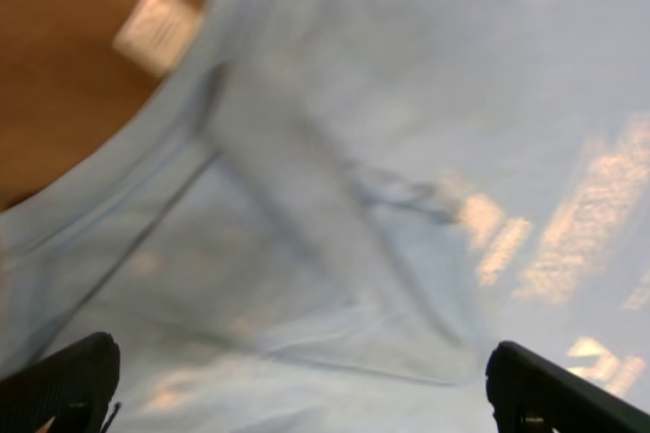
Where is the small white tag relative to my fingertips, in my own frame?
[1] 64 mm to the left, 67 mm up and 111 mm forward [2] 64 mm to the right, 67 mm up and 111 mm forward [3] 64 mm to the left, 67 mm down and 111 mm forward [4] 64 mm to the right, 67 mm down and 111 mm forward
1
